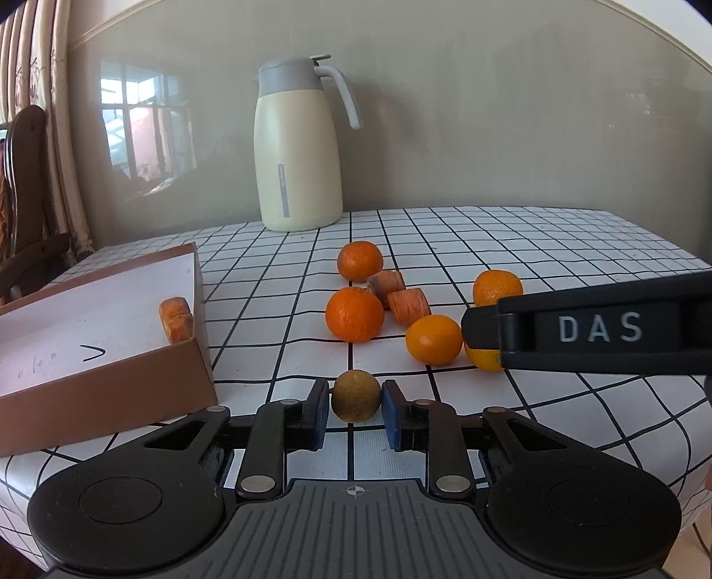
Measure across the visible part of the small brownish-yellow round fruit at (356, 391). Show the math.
Real size ~ 2.4 cm
Edge pixels: (356, 369), (356, 422)
Size in pixels = 422 - 369 = 53 px
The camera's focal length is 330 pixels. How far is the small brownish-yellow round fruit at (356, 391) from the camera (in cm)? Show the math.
Depth = focal length * real size / size in pixels = 330 * 2.4 / 53 = 14.9 cm
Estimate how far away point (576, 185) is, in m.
0.57
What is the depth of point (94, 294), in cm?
28.3
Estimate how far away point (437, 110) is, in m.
0.52
